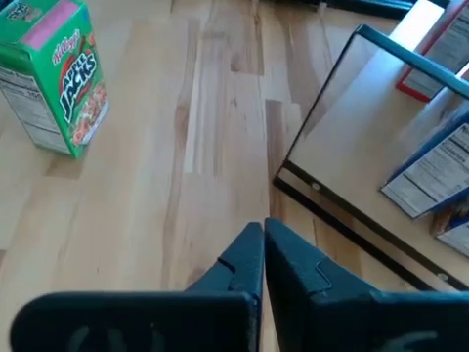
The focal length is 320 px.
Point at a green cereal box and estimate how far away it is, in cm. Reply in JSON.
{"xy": [34, 44], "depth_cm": 20.6}
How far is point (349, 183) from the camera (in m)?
0.289
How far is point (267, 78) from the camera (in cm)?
40.5
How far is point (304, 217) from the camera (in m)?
0.315
